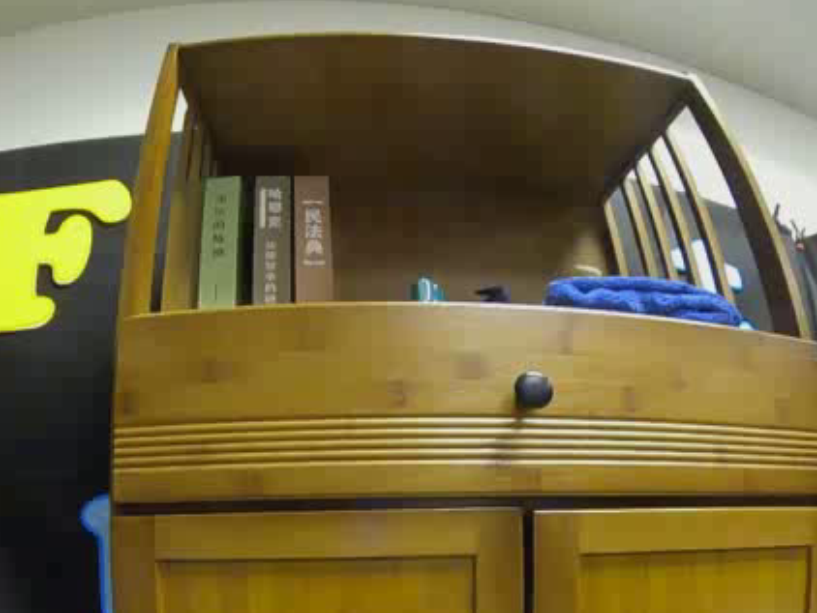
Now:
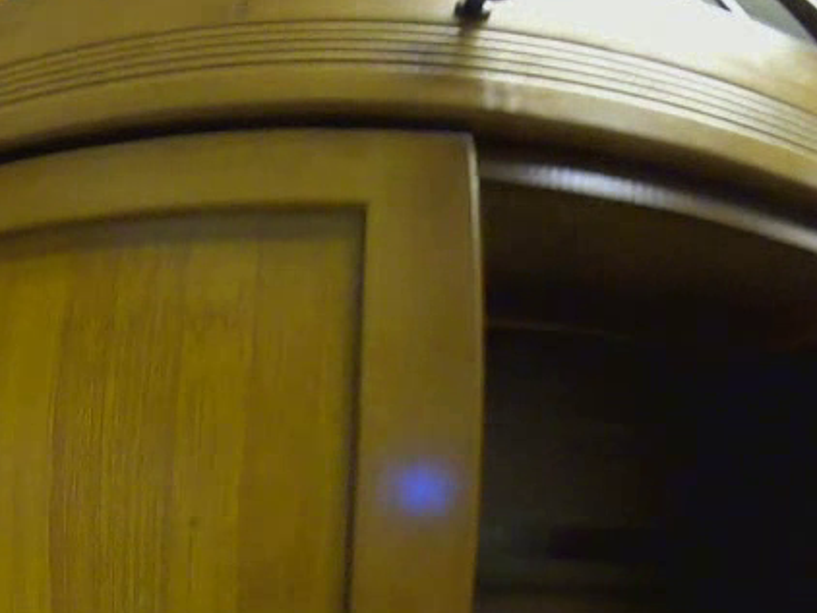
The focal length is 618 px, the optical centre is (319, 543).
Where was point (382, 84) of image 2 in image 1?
[485, 479]
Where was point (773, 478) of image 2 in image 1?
hidden
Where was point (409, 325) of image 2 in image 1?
out of view
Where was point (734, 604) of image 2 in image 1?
out of view
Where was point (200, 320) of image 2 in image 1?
out of view
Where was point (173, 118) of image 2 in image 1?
[379, 498]
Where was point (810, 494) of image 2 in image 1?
hidden
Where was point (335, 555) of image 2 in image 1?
out of view
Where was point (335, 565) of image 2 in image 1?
out of view
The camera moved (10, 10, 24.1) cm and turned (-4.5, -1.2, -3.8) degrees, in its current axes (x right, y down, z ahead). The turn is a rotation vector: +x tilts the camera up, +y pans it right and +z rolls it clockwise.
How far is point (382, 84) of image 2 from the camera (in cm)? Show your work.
Same point in image 1: (485, 479)
Lens distortion: too large to triangulate
Estimated depth ≈ 14.3 cm
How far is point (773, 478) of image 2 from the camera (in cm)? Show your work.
Same point in image 1: hidden, so can't triangulate
Estimated depth ≈ 34.9 cm
